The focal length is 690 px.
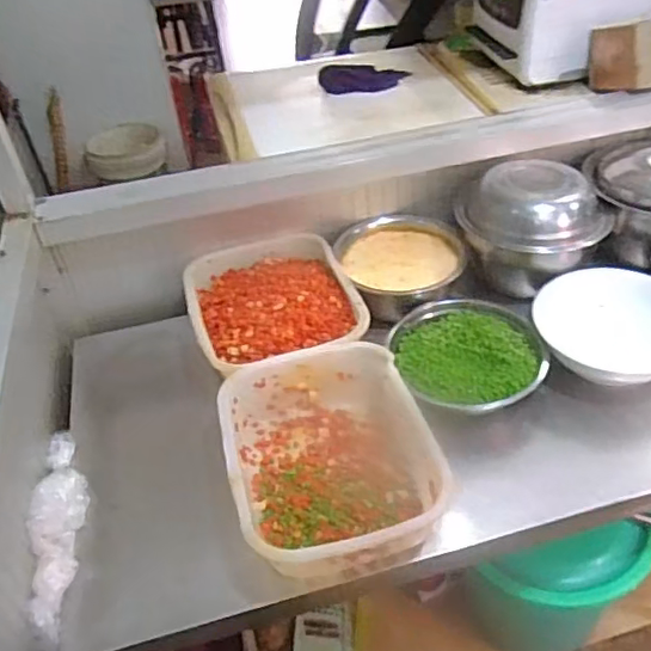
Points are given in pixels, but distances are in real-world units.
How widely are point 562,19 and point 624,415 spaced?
0.789 m

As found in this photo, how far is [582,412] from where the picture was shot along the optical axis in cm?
103.4

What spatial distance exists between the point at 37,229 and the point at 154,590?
0.596m

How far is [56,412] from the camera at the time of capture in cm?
112.2

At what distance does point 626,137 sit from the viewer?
1.297 meters

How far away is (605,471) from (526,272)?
0.382 metres

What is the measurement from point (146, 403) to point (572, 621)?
3.027 ft

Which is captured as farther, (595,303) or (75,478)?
(595,303)

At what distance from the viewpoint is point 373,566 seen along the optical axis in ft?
2.786

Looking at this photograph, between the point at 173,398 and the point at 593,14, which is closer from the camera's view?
the point at 173,398

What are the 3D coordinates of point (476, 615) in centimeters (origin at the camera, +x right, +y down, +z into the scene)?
(30.7, 59.1, 137.0)

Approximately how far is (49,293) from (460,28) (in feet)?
3.908

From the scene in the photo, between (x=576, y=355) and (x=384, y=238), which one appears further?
(x=384, y=238)

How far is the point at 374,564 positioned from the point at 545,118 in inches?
34.55

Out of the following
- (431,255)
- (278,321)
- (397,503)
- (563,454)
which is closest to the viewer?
(397,503)

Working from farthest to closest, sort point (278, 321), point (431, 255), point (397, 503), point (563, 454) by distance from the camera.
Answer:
point (431, 255), point (278, 321), point (563, 454), point (397, 503)

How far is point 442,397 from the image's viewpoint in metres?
1.000

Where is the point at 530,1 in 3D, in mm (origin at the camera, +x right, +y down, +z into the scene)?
(393, -617, 1309)

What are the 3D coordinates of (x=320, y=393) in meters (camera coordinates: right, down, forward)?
(-0.006, 0.104, 1.044)

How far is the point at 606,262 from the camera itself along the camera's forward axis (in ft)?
3.848

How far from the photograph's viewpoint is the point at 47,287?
1212 millimetres

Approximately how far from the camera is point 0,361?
85.8 cm

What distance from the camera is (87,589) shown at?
0.916m
